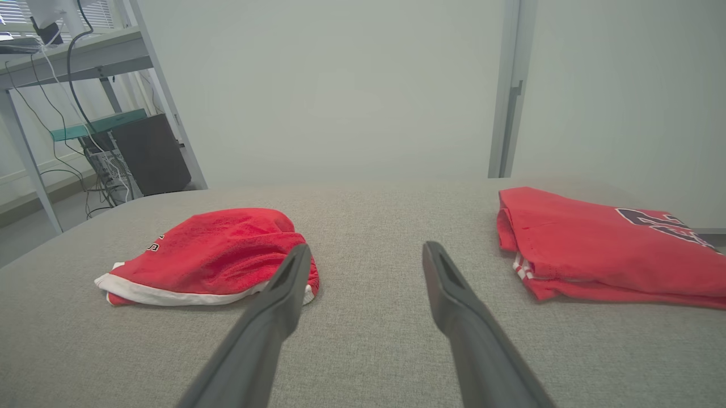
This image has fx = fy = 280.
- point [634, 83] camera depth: 0.643m
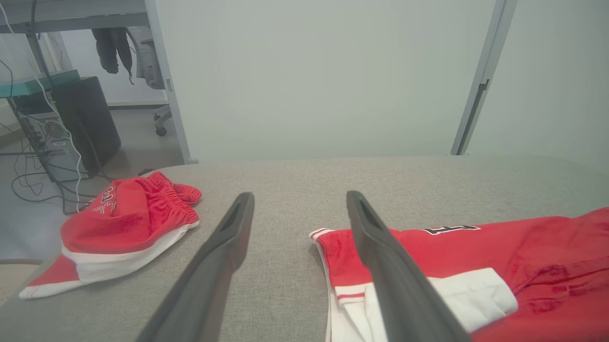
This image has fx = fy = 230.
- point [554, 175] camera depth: 0.445m
